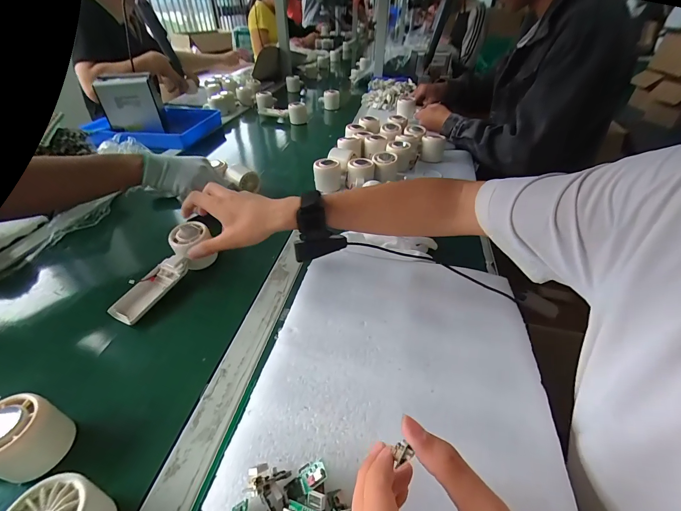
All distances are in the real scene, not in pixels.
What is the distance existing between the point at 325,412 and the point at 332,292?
15.6 cm

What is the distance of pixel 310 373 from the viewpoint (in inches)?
12.38

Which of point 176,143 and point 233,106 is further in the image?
point 233,106

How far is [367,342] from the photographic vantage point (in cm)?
34.5

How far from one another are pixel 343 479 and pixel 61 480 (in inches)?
8.25

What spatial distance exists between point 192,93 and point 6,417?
125.0cm

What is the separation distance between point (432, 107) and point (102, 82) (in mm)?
888

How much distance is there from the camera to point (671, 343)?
20.5cm

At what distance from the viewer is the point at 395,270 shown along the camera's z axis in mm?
449

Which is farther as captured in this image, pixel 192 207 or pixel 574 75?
pixel 574 75

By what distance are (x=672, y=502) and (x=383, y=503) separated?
196 mm

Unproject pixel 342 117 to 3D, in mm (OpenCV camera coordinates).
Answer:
(7, -522, 1181)

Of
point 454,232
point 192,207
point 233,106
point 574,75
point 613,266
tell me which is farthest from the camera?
point 233,106

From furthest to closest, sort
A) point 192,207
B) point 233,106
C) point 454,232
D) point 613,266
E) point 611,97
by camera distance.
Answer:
point 233,106, point 611,97, point 192,207, point 454,232, point 613,266

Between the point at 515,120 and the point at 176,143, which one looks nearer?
the point at 515,120

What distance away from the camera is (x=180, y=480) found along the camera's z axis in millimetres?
271

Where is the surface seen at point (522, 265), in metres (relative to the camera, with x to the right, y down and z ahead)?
(0.206, 0.011, 0.353)

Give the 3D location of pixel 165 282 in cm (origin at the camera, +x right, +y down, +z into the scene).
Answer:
(-24.8, 3.9, 44.2)

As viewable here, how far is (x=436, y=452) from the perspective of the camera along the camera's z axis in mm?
173

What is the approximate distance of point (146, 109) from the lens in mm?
862

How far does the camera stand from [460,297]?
397 mm

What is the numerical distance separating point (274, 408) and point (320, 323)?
0.349 ft

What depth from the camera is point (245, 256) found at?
502mm
